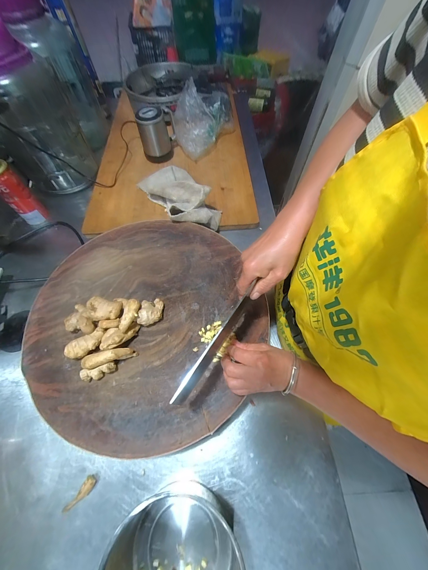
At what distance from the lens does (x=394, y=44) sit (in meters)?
0.215

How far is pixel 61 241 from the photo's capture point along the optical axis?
2.016 ft

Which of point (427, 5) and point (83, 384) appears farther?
point (83, 384)

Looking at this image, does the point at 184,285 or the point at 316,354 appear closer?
the point at 316,354

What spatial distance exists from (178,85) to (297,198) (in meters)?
0.828

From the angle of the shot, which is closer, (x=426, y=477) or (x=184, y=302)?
(x=426, y=477)

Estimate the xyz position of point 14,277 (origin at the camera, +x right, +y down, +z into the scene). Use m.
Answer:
(-0.521, -0.020, 0.557)

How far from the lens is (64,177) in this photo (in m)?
0.635

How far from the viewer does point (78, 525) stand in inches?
13.63

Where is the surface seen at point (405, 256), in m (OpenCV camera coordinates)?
(0.133, -0.020, 0.148)

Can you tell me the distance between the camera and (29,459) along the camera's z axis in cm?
38.8

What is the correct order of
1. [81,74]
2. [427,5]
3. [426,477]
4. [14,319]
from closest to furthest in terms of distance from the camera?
[427,5]
[426,477]
[14,319]
[81,74]

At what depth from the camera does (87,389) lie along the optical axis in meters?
0.362

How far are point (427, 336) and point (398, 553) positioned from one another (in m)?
1.415

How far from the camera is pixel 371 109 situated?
251 millimetres

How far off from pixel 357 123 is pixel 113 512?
69.4 cm

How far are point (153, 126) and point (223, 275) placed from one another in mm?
530

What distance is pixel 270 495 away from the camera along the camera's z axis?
13.94 inches

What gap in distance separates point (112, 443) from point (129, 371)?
10.4 centimetres

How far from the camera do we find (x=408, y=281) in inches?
5.80

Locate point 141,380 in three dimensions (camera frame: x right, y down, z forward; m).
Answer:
(-0.126, 0.165, 0.371)

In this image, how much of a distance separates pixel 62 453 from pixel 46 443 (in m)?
0.039

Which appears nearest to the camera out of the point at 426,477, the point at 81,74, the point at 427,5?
the point at 427,5
